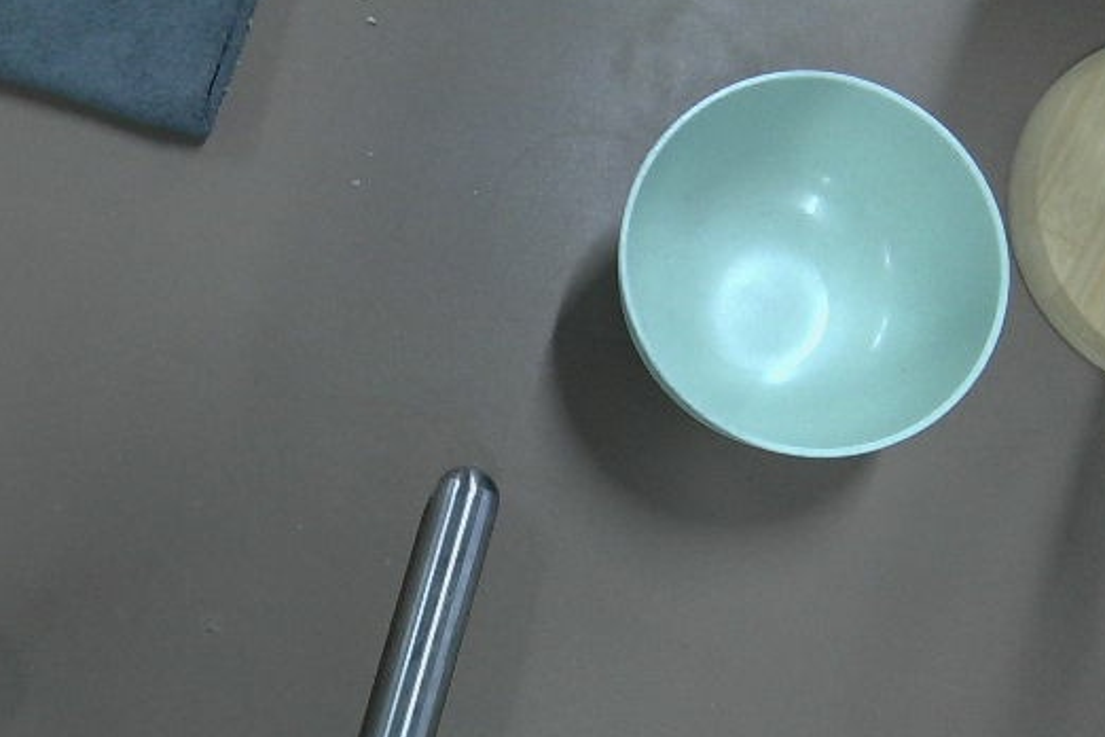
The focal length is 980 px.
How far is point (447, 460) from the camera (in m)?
0.374
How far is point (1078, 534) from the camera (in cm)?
38.1
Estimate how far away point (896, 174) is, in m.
0.352
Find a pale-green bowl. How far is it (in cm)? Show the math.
Position in the image: (811, 255)
Edges: (813, 73), (813, 456)
Size in pixels = 456 - 73 = 383 px
Physical size ≈ 13.3 cm
Distance = focal length * physical size / size in pixels = 980 * 13.3 / 383 = 34.0 cm
